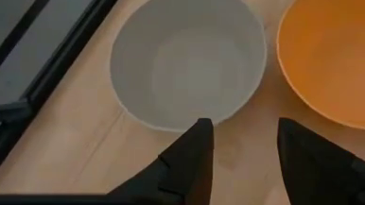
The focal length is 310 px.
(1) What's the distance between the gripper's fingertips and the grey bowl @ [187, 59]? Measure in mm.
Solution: ~280 millimetres
